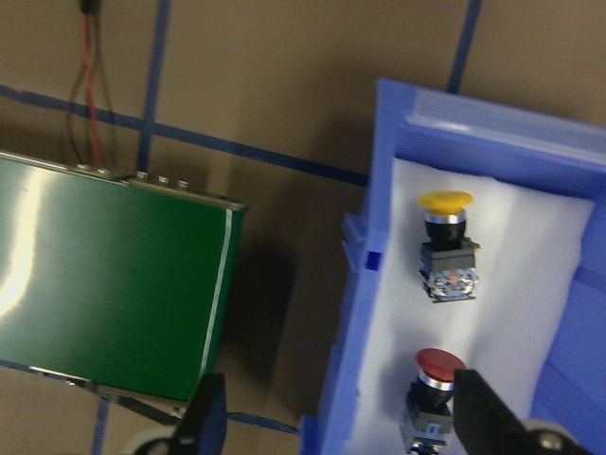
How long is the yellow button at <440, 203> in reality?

Best guess, 3.8 centimeters.

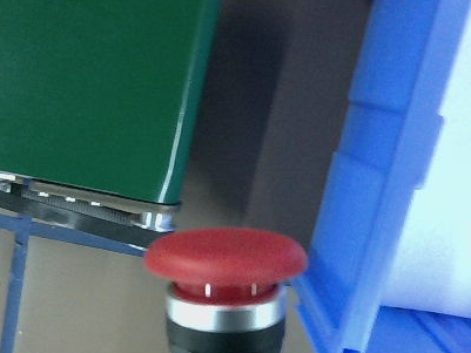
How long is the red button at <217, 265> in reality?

Best guess, 4.1 centimeters.

